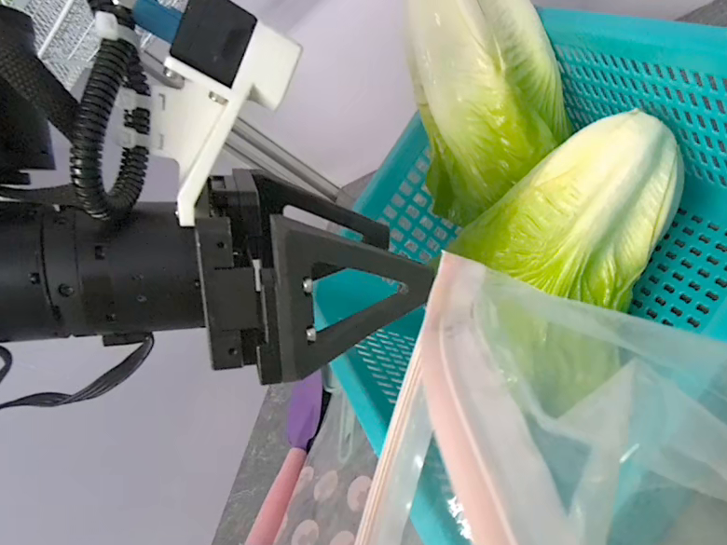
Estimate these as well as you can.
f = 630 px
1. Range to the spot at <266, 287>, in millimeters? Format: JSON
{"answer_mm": 284}
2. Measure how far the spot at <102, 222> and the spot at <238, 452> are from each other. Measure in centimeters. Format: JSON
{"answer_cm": 55.0}
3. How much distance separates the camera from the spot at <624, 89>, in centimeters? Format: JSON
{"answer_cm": 37.3}
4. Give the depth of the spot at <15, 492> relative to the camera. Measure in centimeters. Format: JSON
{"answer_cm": 69.9}
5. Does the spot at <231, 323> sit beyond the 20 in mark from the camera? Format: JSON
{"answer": false}
